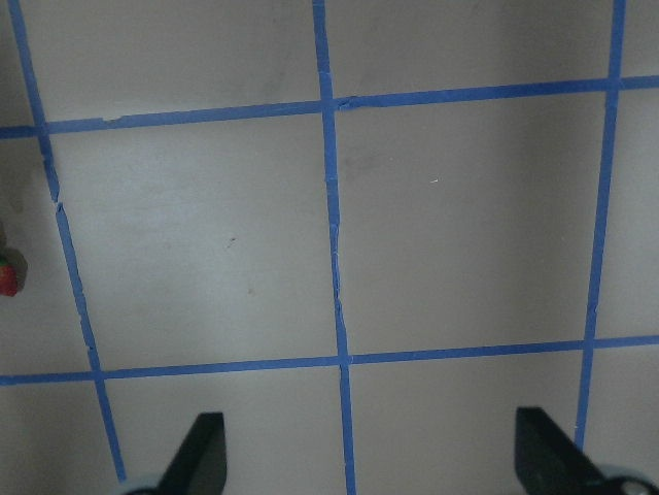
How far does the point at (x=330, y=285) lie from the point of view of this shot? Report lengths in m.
0.448
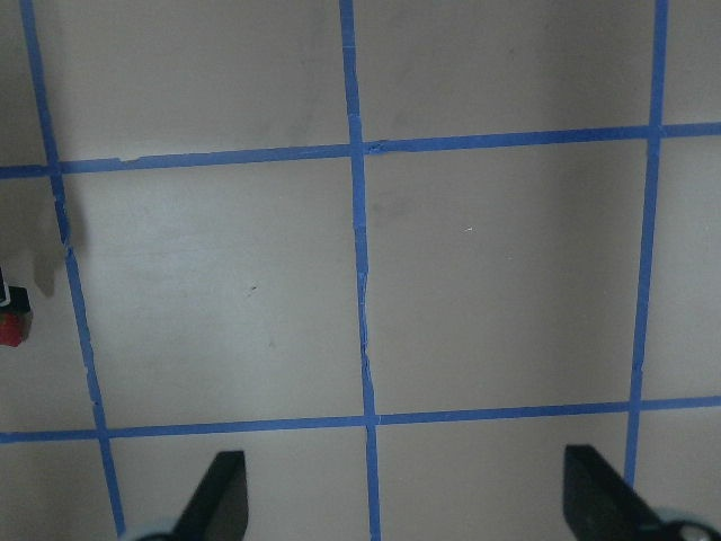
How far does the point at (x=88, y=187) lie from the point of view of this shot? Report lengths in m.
0.424
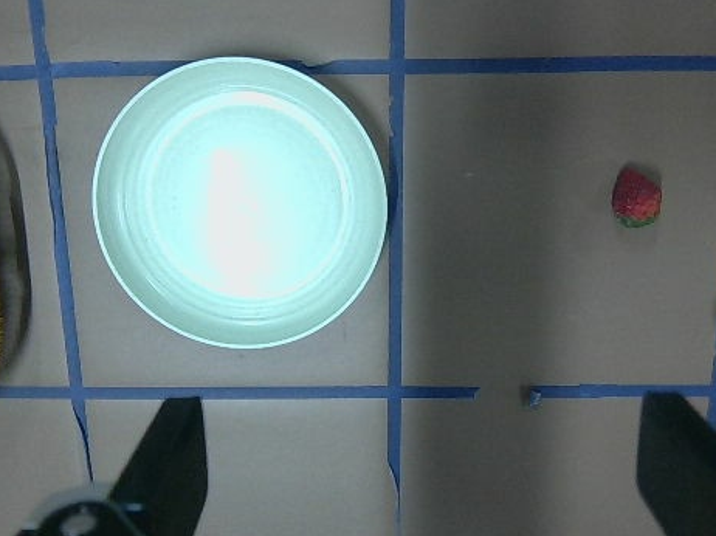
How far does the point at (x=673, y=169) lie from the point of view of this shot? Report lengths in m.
0.490
